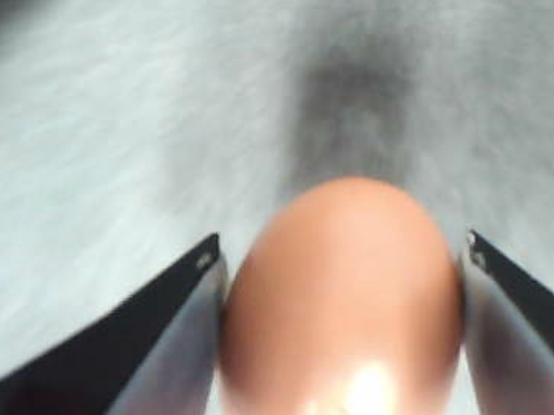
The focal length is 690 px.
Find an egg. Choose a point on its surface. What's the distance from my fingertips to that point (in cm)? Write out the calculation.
Where the fingertips would meet: at (341, 252), depth ≈ 13.4 cm
Egg: at (341, 324), depth ≈ 10.3 cm
Ahead = object depth − fingertip depth = 10.3 − 13.4 = -3.1 cm
Right of the fingertips ≈ 0.0 cm
Down from the fingertips ≈ 0.5 cm
Total distance = √(ahead² + right² + down²) = √((-3.1)² + 0.0² + 0.5²) = 3.1 cm
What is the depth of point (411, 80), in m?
0.15
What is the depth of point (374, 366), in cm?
10.1
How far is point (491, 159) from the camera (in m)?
0.15
